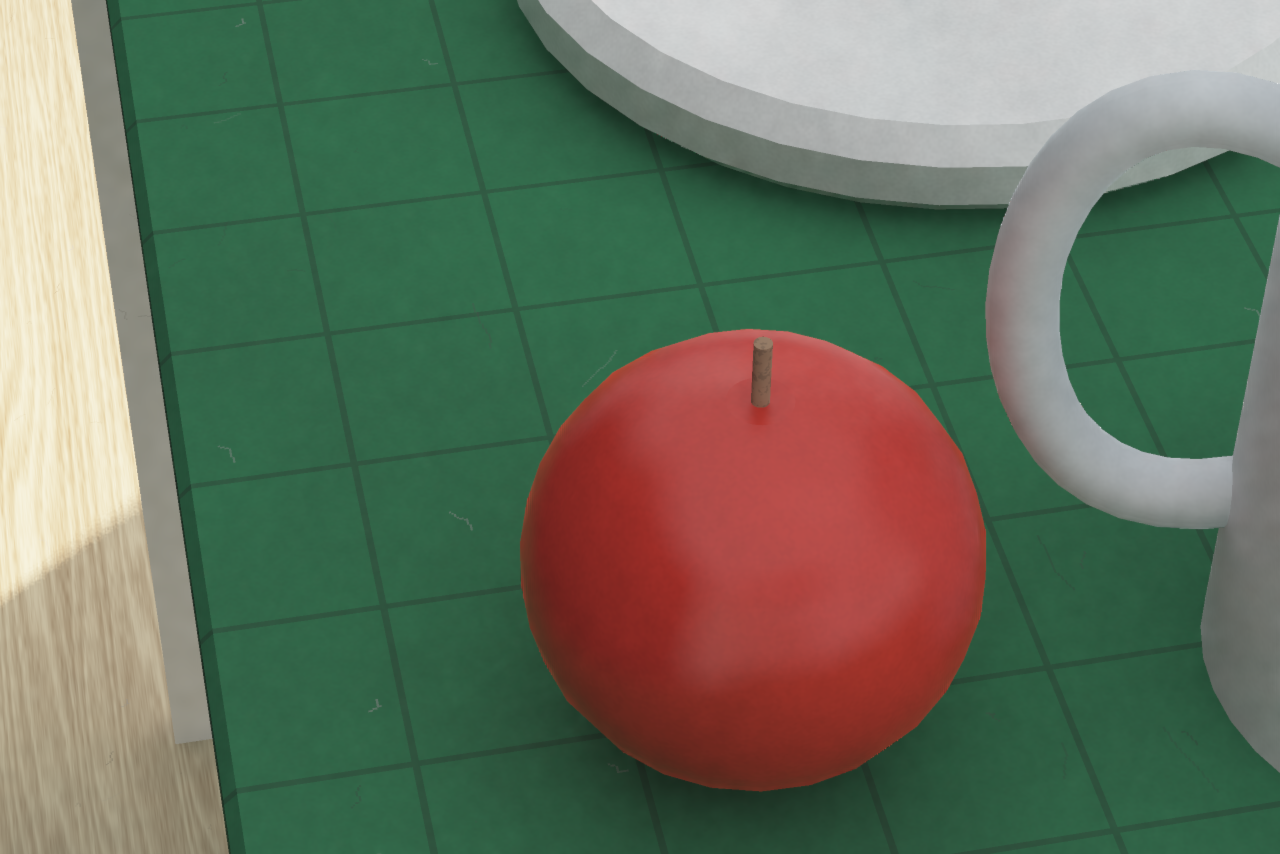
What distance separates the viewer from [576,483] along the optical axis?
409 mm

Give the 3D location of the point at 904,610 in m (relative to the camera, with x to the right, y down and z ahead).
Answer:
(0.034, 0.024, 0.402)

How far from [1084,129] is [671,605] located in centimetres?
8.0

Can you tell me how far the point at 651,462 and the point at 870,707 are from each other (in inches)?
1.69

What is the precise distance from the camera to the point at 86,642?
1.703 metres

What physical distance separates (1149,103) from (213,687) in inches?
6.25

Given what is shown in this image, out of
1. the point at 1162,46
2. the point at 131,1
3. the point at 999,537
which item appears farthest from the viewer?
the point at 131,1

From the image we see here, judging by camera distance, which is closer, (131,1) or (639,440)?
(639,440)

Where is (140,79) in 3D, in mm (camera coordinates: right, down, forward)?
(-89, -62, 553)

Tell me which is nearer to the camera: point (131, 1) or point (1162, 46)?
point (1162, 46)

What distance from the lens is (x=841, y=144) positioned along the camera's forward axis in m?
0.518

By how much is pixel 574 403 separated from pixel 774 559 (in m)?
0.103

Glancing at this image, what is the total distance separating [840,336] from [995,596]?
6.1 cm

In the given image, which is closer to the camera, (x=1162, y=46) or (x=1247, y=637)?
(x=1247, y=637)

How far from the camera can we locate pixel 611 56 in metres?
0.535

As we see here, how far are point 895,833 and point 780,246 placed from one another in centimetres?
12.6

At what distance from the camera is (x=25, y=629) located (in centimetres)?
170.9

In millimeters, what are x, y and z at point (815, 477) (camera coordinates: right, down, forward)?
(23, 6, 399)

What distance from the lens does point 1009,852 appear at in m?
0.427

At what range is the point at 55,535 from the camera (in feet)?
5.781

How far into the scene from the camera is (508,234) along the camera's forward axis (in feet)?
1.714

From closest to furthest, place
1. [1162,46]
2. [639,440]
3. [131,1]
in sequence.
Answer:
1. [639,440]
2. [1162,46]
3. [131,1]

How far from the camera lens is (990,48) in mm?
532
